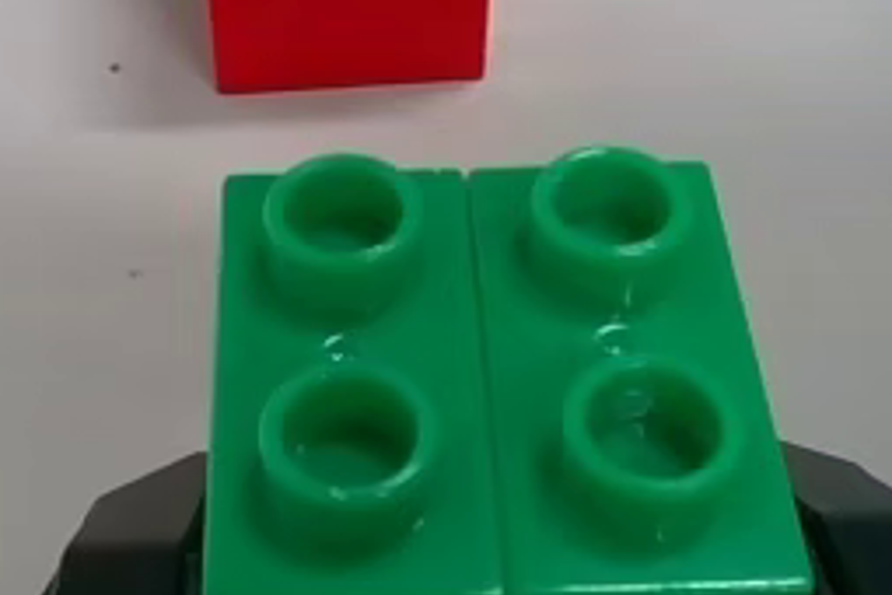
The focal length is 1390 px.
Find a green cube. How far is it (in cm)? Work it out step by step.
Pixel: (351, 586)
Endpoints: (208, 488), (494, 488)
Span in the image = 494 − 208 = 286 px
Physical span ≈ 1.6 cm
Depth = focal length × physical span ÷ span in the image = 1390 × 1.6 ÷ 286 = 7.8 cm
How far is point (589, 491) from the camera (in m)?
0.072
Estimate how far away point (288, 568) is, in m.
0.073
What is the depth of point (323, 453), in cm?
7.7
